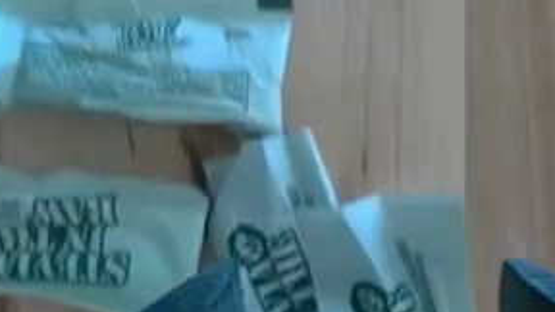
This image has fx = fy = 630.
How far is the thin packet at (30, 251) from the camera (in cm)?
12.1
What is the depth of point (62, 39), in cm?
11.4
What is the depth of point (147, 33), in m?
0.116
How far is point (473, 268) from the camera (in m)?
0.125
